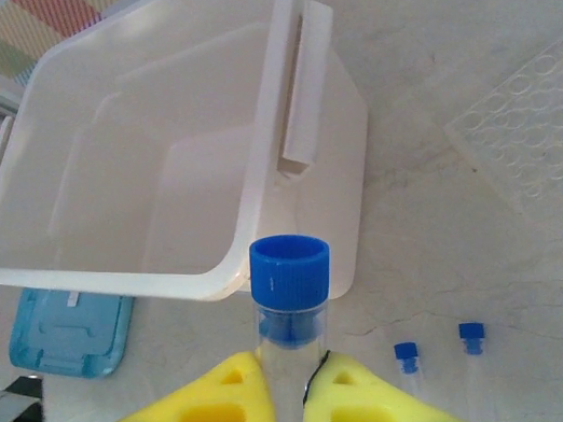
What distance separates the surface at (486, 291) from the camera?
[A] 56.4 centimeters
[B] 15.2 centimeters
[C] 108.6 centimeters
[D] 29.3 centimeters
D
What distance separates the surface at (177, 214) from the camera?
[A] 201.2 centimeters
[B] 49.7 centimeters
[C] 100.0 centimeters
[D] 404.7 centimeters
B
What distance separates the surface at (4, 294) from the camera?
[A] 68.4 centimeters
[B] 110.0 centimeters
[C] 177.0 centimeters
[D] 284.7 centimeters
A
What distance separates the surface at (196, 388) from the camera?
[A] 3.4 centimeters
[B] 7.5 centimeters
B
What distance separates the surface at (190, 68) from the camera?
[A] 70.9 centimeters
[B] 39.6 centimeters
B
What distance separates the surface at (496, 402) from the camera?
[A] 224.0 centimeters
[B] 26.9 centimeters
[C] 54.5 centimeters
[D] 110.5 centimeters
B
